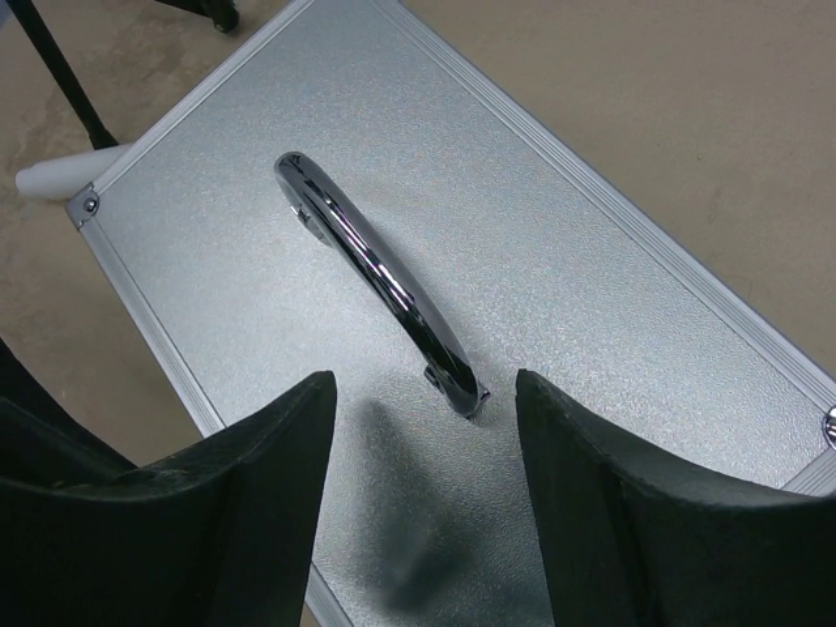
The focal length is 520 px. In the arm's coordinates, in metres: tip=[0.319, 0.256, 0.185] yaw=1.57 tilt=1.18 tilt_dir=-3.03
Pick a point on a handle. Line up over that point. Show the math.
Handle: pixel (320, 205)
Going straight down, the gripper lands at: (433, 389)
Gap right in the image: about -0.016 m
Gap up in the image: about 0.038 m
Image right, in the arm's axes = (cos(yaw), sin(yaw)) = (cos(1.57), sin(1.57)) = (0.001, 1.000)
Image up, in the arm's axes = (-sin(yaw), cos(yaw)) = (-1.000, 0.001)
Move = gap right * image right + gap up * image up = -0.016 * (0.001, 1.000) + 0.038 * (-1.000, 0.001) = (-0.038, -0.016) m
Target = tip + move = (0.319, 0.256) + (-0.038, -0.016) = (0.281, 0.240) m
Length of the move = sqrt((-0.038)^2 + (-0.016)^2) = 0.041 m
Lined up before the move (within 0.02 m)? 0.041 >= 0.02, so no
